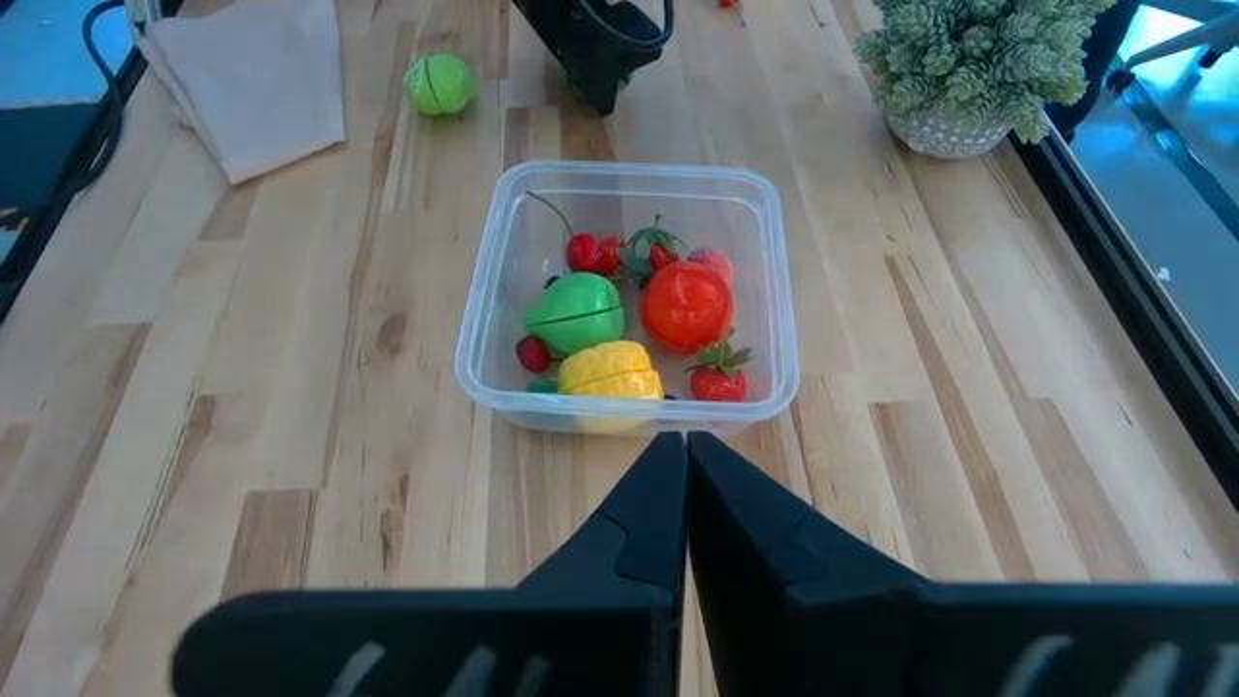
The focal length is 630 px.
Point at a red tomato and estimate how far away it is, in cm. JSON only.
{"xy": [686, 301], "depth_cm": 36.2}
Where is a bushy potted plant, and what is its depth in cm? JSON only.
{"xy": [974, 59], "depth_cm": 40.1}
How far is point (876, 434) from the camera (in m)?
0.362
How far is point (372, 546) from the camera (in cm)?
32.5
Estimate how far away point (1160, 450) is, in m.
0.357
